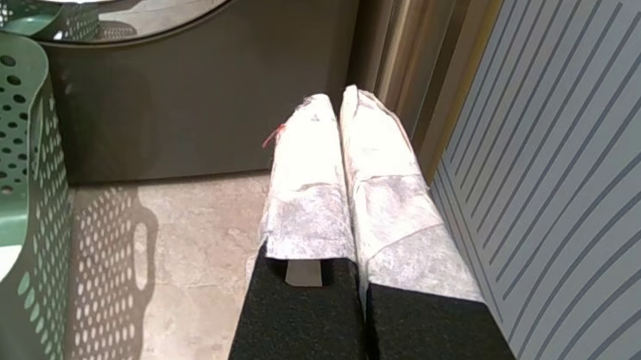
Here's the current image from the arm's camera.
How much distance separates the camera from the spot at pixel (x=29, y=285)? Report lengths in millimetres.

538 mm

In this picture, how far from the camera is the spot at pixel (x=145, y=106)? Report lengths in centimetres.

75.9 cm

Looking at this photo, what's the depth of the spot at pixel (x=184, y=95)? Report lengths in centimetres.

75.5 cm

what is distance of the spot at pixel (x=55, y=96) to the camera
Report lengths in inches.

28.5 in

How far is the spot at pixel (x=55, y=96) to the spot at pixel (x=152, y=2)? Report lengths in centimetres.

21.1 cm

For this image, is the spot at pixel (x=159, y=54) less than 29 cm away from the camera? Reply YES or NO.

NO

